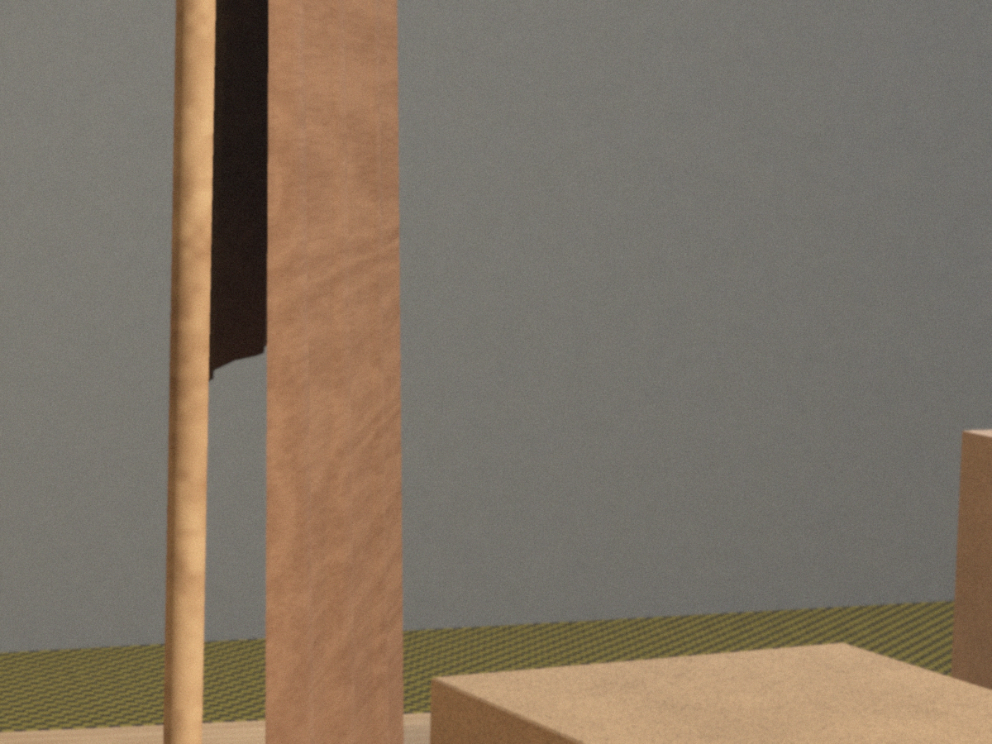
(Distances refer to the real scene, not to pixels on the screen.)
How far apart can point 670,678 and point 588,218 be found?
3.507 m

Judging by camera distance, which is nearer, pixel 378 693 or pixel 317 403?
pixel 317 403

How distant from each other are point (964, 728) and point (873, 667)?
0.330ft

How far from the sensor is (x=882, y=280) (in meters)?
4.714

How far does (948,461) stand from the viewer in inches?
189.25

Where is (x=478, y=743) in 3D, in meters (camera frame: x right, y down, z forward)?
(-0.006, 0.131, 0.946)

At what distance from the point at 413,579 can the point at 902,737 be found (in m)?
3.528

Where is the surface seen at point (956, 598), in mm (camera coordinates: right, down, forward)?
(186, 91, 1080)

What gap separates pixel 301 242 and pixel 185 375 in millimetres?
59

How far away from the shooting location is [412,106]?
4328mm

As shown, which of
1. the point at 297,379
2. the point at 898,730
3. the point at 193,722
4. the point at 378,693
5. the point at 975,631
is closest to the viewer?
the point at 193,722

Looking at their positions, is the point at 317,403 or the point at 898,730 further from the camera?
the point at 898,730

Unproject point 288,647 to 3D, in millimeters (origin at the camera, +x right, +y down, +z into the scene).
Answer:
(-36, 48, 466)

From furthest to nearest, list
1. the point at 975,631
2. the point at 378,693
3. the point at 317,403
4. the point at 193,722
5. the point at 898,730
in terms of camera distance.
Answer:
the point at 975,631
the point at 898,730
the point at 378,693
the point at 317,403
the point at 193,722

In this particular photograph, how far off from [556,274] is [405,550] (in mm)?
524

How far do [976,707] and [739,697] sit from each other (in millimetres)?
84

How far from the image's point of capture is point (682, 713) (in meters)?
0.929

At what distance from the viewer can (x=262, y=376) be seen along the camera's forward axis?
427.2 centimetres

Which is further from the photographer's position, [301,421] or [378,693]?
[378,693]

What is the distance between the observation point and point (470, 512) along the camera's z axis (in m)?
4.442

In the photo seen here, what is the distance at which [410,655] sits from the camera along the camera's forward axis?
4212 millimetres

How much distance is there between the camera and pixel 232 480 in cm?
427.0

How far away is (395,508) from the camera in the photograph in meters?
0.617
